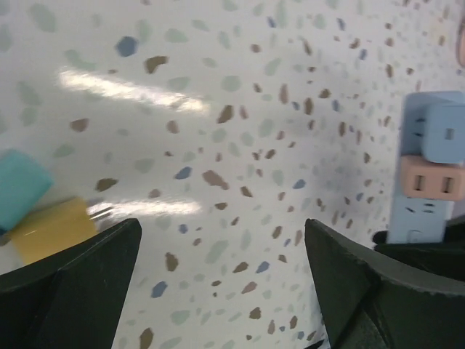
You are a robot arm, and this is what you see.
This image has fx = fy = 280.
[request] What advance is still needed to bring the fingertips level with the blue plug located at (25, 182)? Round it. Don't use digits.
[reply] three centimetres
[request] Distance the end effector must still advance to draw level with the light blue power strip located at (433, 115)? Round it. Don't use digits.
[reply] nine centimetres
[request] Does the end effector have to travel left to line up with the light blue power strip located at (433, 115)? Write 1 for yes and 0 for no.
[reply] 0
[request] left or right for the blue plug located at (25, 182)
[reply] left
